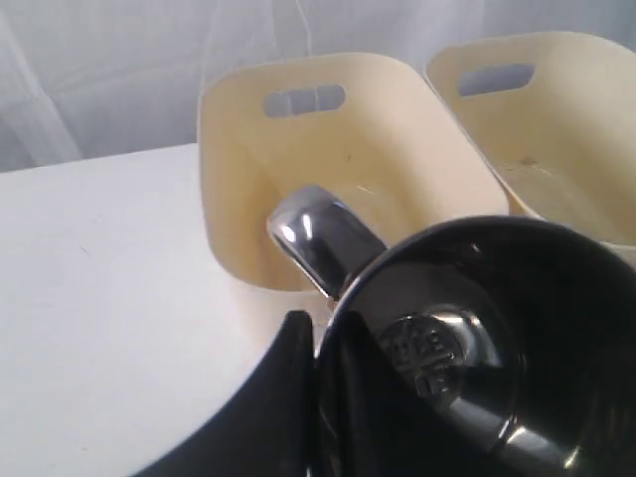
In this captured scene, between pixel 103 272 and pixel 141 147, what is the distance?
0.867 ft

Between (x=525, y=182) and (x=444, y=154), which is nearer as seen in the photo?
(x=444, y=154)

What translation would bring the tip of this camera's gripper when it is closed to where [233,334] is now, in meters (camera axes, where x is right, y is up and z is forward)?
(-0.071, -0.065, 0.283)

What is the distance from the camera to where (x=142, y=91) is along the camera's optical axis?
2.027 ft

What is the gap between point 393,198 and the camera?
0.48 metres

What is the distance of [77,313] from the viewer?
424 millimetres

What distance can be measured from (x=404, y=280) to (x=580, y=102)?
1.338ft

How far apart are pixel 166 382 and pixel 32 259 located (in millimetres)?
203

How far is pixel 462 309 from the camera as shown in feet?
0.49

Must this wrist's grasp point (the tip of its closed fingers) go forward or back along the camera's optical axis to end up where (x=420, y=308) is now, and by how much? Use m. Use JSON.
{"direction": "forward", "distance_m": 0.029}

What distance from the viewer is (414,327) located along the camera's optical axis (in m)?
0.15

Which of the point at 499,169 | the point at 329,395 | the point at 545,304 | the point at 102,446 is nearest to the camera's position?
the point at 329,395

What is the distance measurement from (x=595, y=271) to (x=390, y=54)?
22.82 inches

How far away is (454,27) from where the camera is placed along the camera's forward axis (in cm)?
63.0

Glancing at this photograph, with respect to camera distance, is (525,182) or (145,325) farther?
(525,182)

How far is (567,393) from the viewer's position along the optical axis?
0.438 ft

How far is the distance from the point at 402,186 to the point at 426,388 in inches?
12.88

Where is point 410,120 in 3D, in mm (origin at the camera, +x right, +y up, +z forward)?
(78, 80, 409)

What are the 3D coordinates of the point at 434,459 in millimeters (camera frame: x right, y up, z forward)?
(15, -31, 62)

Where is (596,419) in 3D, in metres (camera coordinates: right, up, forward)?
(0.071, -0.052, 0.126)

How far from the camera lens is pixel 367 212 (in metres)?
0.49

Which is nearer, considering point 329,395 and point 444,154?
point 329,395

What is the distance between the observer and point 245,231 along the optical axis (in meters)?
0.44

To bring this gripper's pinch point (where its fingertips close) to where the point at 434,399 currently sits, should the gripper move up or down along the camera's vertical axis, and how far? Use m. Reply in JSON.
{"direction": "down", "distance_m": 0.021}

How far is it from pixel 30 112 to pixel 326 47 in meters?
0.38

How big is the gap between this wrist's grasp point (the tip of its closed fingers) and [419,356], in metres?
0.04

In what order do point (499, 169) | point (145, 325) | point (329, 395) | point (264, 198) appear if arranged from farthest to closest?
point (499, 169)
point (264, 198)
point (145, 325)
point (329, 395)
